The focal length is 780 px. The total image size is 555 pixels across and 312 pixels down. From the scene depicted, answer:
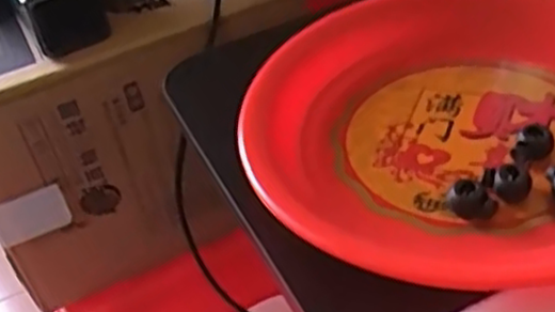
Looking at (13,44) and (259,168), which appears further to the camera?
(13,44)

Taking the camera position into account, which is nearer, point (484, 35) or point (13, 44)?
point (484, 35)

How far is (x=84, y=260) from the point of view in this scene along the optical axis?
66.2 cm

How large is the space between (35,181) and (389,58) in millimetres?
305

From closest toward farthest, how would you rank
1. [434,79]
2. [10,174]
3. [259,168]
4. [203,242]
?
[259,168] → [434,79] → [10,174] → [203,242]

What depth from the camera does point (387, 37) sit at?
45.4 cm

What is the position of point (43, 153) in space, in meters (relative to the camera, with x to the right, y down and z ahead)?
(-0.175, -0.002, 0.594)

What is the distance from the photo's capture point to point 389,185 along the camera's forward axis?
0.377m

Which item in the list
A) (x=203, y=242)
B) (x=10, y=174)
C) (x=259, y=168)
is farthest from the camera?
(x=203, y=242)

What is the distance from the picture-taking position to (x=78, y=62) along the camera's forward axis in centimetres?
57.9

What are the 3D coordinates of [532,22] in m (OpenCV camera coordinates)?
(0.146, -0.076, 0.441)

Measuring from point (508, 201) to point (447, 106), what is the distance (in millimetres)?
80

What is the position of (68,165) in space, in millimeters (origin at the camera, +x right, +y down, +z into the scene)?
(-160, 7, 609)

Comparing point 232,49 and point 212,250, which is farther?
point 212,250

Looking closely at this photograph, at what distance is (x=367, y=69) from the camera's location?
1.466 ft

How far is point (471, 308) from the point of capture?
308 millimetres

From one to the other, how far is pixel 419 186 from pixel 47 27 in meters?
0.330

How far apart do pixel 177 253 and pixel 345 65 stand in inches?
12.40

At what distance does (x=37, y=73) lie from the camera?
0.573m

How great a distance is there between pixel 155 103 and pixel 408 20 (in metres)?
0.236

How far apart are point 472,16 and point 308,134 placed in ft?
0.418

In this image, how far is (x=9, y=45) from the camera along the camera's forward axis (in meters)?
0.609

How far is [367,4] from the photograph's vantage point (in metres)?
0.461
